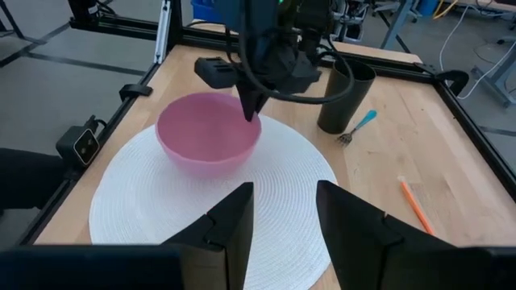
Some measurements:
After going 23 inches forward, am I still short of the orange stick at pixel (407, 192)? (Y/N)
N.
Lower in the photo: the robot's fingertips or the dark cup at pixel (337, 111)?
In the photo, the robot's fingertips appear lower than the dark cup at pixel (337, 111).
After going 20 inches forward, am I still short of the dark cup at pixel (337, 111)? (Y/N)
N.
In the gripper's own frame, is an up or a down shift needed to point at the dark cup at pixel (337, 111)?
To aim directly at the dark cup at pixel (337, 111), the end effector must shift, in its own frame, down.
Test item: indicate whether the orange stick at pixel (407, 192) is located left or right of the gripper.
The answer is right.
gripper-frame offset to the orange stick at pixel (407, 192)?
The TCP reaches the orange stick at pixel (407, 192) after a tool-frame translation of 23.9 centimetres to the right, 17.0 centimetres down and 28.3 centimetres forward.
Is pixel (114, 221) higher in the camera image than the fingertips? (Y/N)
N.
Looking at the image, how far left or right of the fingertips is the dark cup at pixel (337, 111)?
For the dark cup at pixel (337, 111): 13.5 centimetres to the right.
